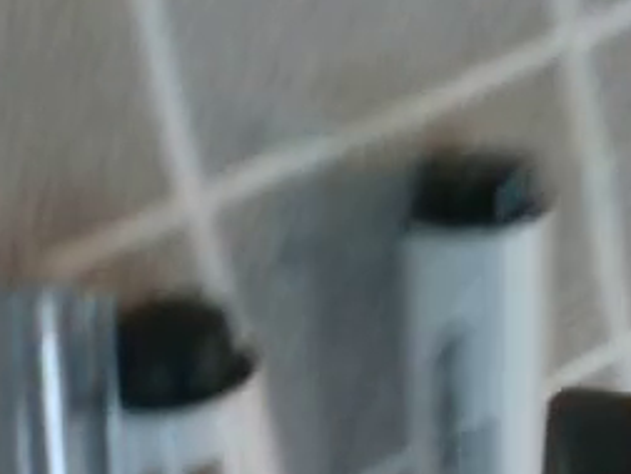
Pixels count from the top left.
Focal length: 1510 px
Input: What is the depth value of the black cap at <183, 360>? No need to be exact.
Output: 0.16 m
